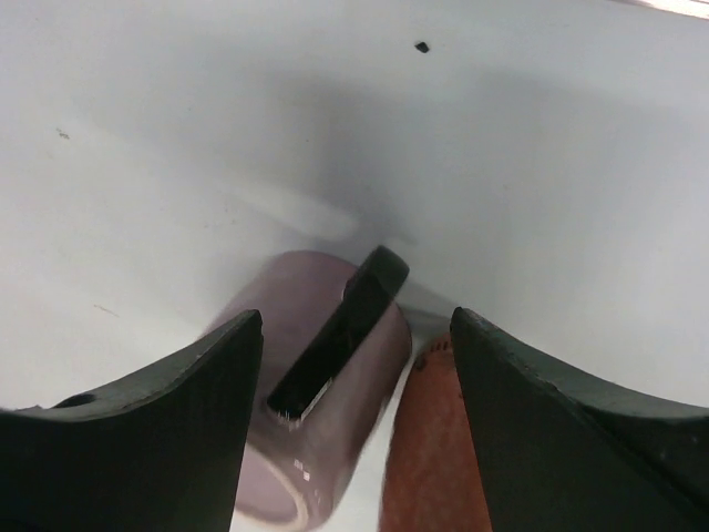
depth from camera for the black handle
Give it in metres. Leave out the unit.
0.134
